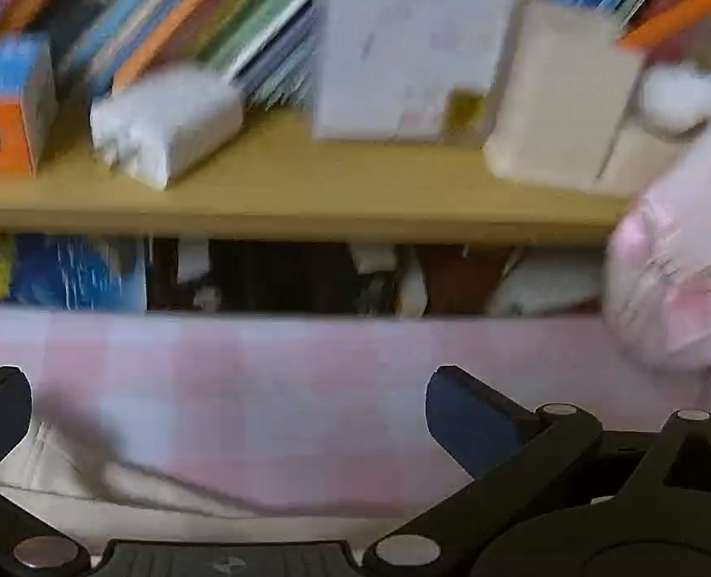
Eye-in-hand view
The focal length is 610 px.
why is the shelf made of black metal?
it isn't, the shelf looks like light brown wood.
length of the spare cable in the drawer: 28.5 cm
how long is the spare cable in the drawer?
the spare cable is 28.5 cm long.
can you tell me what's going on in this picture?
a dark gripper is in front of a wooden shelf holding books and assorted items, with a pink and white checked cloth below it and a pink bundle off to the right.
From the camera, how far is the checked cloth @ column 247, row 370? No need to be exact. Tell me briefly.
Roughly 226 mm from the viewpoint.
